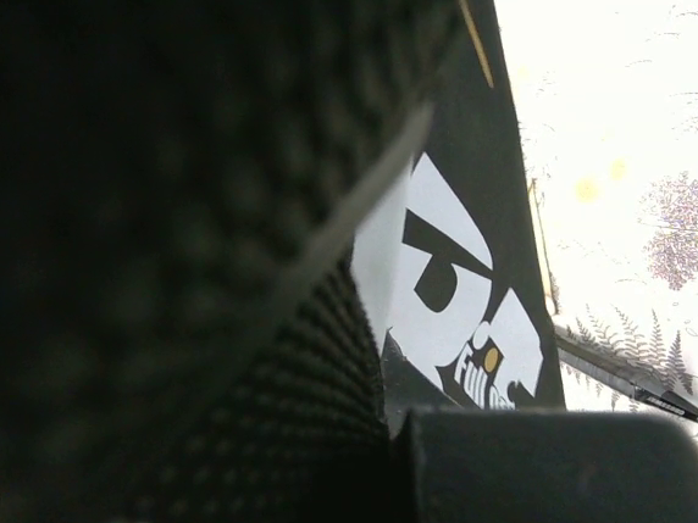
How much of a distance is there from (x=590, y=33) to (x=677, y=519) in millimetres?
492

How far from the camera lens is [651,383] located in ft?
1.233

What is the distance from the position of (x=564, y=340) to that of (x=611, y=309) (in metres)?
0.067

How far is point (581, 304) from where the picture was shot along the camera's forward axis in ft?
1.509

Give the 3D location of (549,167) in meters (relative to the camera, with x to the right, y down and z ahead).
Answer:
(0.206, -0.097, 0.487)

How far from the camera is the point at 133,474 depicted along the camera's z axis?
3.1 centimetres

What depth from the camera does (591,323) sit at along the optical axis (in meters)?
0.450

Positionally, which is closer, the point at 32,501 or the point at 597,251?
the point at 32,501

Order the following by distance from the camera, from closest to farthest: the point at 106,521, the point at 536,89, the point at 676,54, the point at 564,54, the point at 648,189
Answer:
the point at 106,521 → the point at 676,54 → the point at 648,189 → the point at 564,54 → the point at 536,89

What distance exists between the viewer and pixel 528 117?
0.512m

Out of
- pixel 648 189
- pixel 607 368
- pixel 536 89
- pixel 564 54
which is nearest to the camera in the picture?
pixel 648 189

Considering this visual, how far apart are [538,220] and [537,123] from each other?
4.00 inches

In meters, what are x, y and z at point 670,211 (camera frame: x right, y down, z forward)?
(0.248, -0.039, 0.361)

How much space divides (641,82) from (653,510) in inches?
17.29

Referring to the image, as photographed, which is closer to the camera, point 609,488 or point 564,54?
point 609,488

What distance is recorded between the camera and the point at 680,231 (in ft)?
1.162

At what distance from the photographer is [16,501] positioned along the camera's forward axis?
0.099 ft

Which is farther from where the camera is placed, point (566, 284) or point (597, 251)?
point (566, 284)

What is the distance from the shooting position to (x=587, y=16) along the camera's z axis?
0.423 meters

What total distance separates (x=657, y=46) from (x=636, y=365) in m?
0.258

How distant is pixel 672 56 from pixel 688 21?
24mm

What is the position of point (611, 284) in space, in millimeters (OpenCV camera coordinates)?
(236, 21, 421)

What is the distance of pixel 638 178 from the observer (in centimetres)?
38.6
